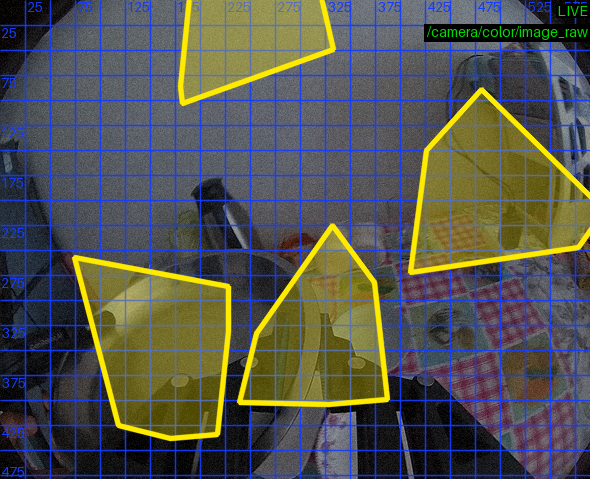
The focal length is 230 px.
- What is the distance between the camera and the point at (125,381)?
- ~12.6 cm.
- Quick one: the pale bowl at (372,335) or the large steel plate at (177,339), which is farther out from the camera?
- The pale bowl.
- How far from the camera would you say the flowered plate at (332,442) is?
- ~20.4 cm.
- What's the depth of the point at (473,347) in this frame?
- ~23.9 cm.
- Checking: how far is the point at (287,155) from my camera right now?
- ~56.2 cm.
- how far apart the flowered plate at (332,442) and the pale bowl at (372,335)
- ~16.3 cm.
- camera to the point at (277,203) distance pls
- ~64.6 cm.
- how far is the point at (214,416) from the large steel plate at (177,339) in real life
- ~13.0 cm.
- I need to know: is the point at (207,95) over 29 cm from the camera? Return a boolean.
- True
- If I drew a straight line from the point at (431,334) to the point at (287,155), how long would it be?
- ~53.2 cm.
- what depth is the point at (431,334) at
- ~29.1 cm.
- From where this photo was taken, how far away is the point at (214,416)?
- ~4.9 cm.
